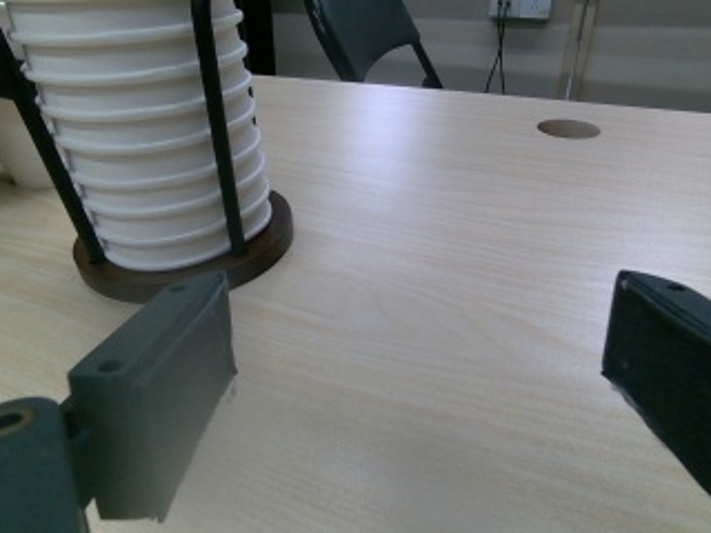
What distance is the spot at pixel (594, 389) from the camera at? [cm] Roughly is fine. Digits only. 16
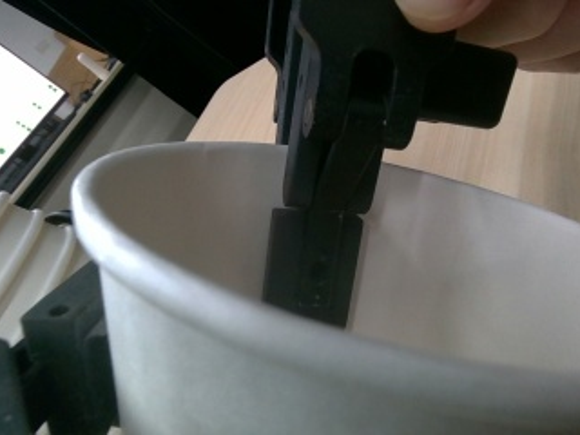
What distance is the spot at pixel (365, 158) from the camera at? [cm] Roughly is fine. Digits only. 8
